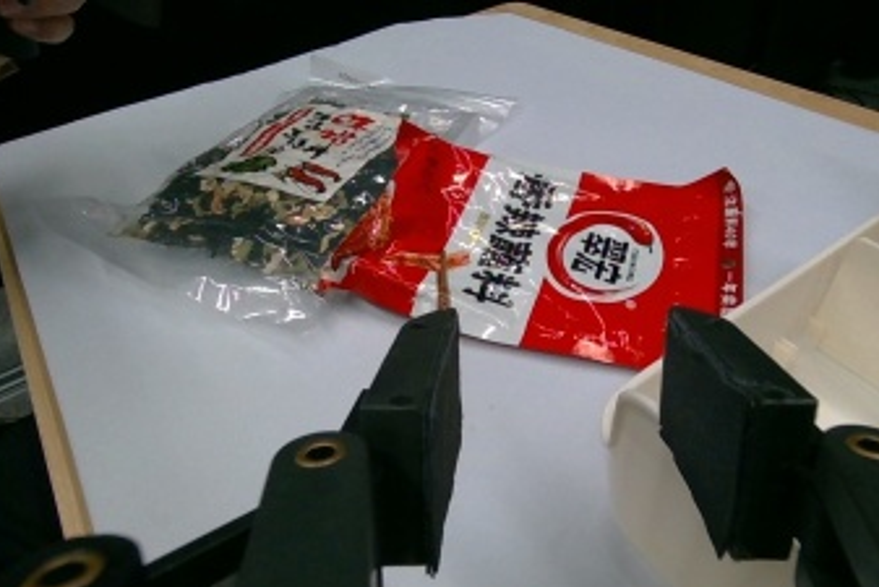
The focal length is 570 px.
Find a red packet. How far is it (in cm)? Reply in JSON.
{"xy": [559, 254], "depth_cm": 31.4}
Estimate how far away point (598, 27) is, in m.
0.63
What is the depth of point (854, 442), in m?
0.07
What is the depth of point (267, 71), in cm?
54.5
